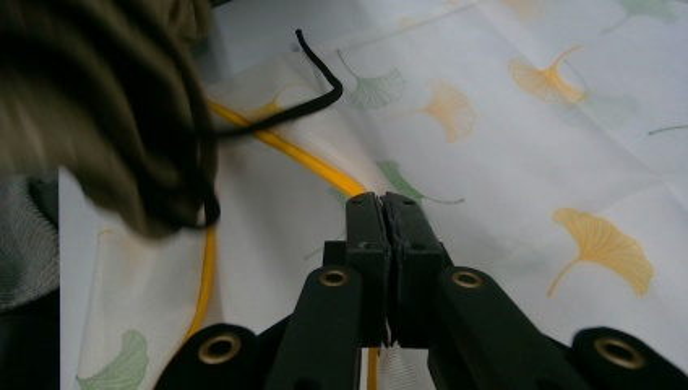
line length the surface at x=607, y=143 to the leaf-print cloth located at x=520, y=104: 0.058 m
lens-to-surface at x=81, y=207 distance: 0.244 m
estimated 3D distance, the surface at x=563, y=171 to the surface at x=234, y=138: 0.218 m
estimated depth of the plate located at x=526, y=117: Not found
